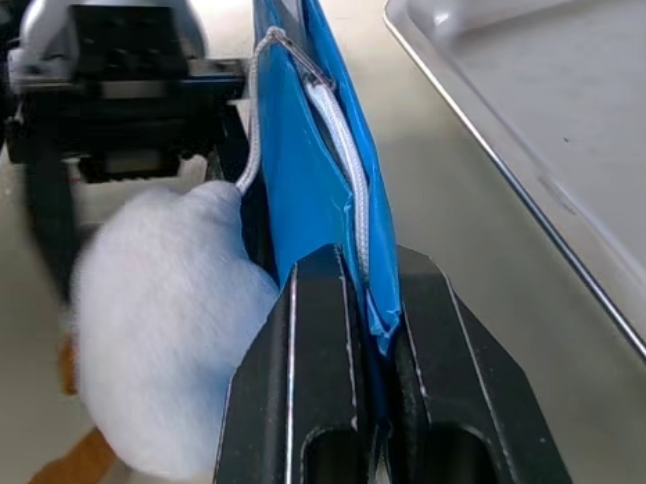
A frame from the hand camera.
Q1. distance camera the surface at x=161, y=83
A1. Roughly 16.8cm.

Q2. Check whether the distance from the camera to the surface at x=352, y=122 is below 16cm. (Y/N)
A2. Y.

Q3. How far back from the lens is the surface at x=477, y=358?
A3. Roughly 6.6cm.

Q4. What's the straight distance from the surface at x=352, y=122 over to the surface at x=27, y=167?
A4. Roughly 11.3cm.

Q5. Estimate depth: the surface at x=508, y=175.
A5. Roughly 17.9cm.

